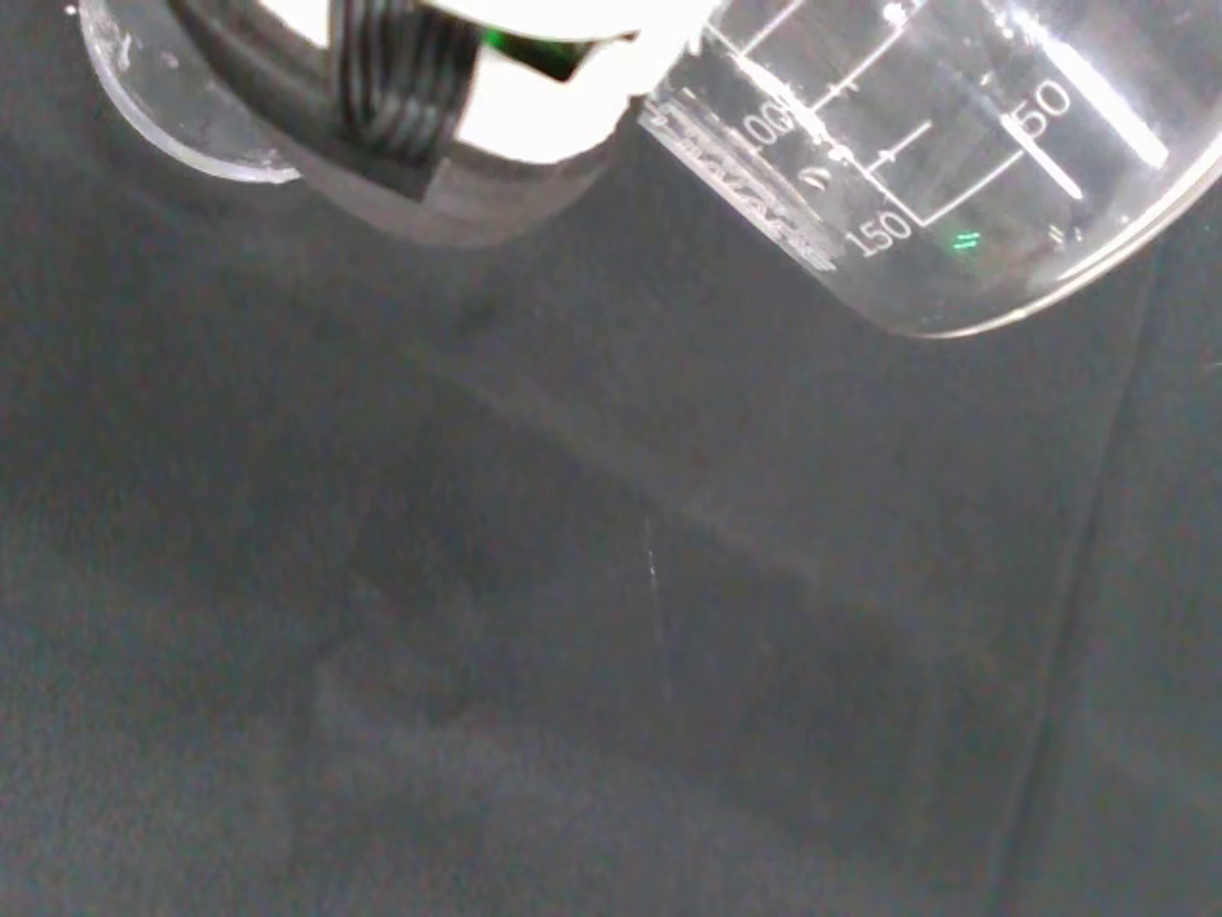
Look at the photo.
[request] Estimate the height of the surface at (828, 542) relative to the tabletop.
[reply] 0 mm
